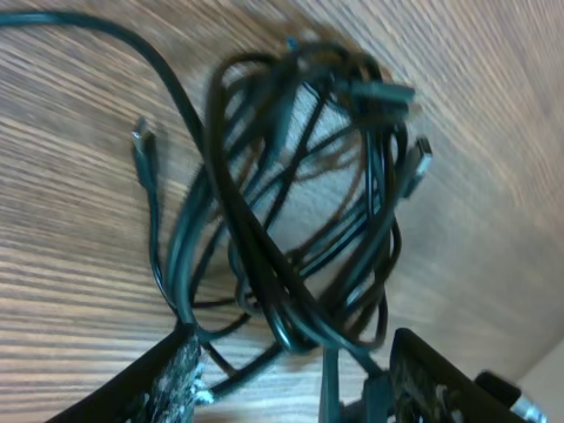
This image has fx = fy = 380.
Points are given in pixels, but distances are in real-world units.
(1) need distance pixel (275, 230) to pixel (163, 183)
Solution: About 6.2cm.
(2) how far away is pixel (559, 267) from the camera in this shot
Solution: About 40.2cm.
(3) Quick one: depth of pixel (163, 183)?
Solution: About 14.9cm.
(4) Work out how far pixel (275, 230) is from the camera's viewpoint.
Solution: About 18.9cm.
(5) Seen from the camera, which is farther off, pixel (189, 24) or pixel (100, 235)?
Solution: Pixel (100, 235).
